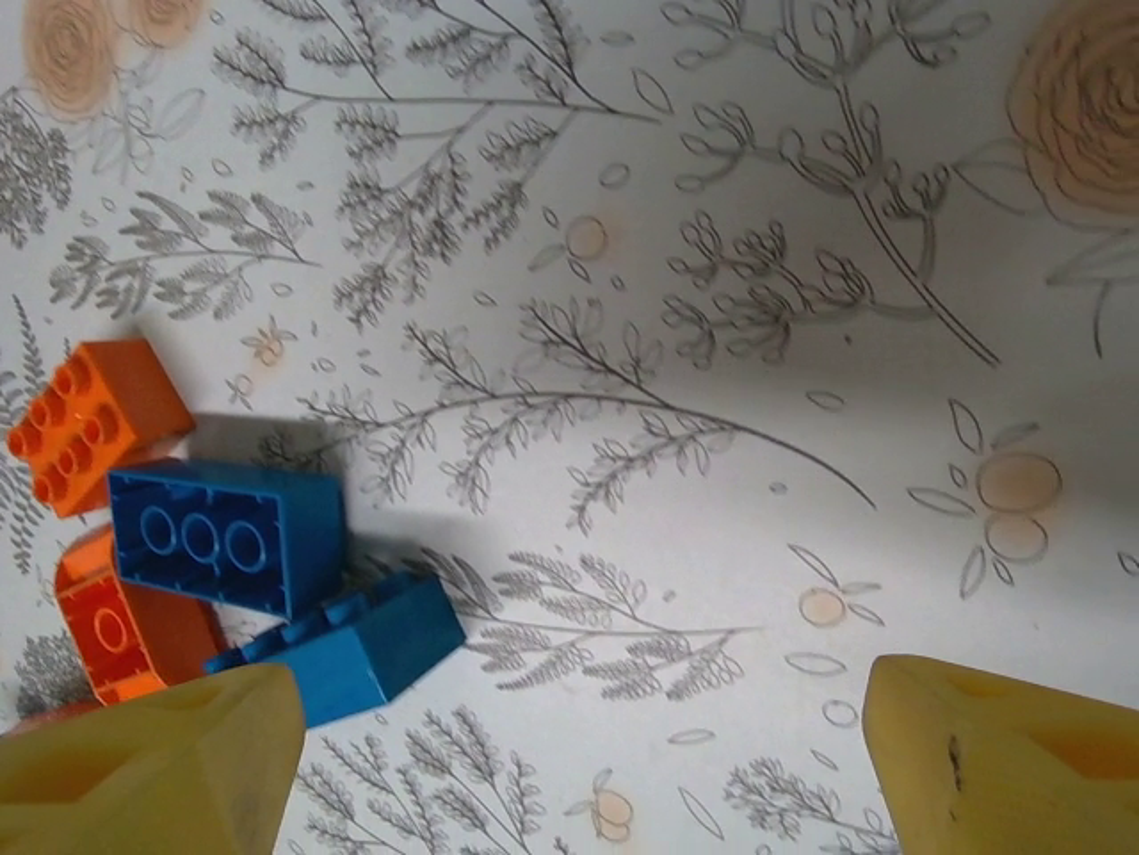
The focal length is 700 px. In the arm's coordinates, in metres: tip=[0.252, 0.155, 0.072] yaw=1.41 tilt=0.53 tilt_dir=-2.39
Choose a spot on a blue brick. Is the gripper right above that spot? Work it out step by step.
Blue brick: pixel (228, 535)
Where the gripper would land: (697, 561)
Error right in the image ≈ -0.112 m
Error up in the image ≈ -0.001 m
Image right, in the arm's axes = (cos(yaw), sin(yaw)) = (cos(1.41), sin(1.41)) = (0.160, 0.987)
Image up, in the arm's axes = (-sin(yaw), cos(yaw)) = (-0.987, 0.160)
Move = error right · image right + error up · image up = -0.112 · (0.160, 0.987) + (-0.001) · (-0.987, 0.160) = (-0.017, -0.111) m
Target = tip + move = (0.252, 0.155) + (-0.017, -0.111) = (0.235, 0.044) m
Length of the move = √((-0.017)² + (-0.111)²) = 0.112 m
Lined up (within 0.02 m)? 0.112 ≥ 0.02, so no
